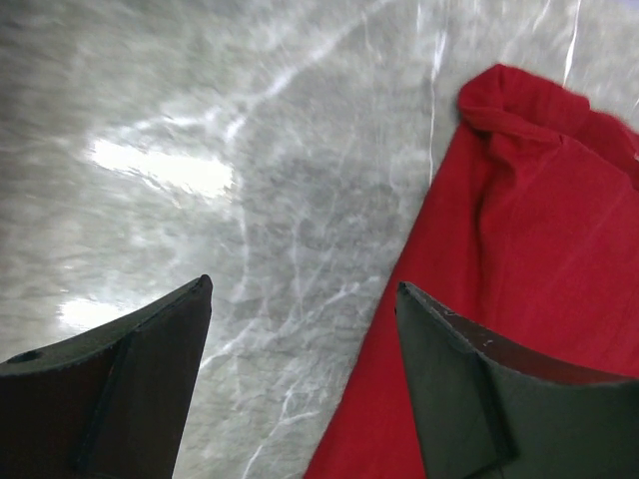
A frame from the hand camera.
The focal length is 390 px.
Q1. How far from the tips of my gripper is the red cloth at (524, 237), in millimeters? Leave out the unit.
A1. 208

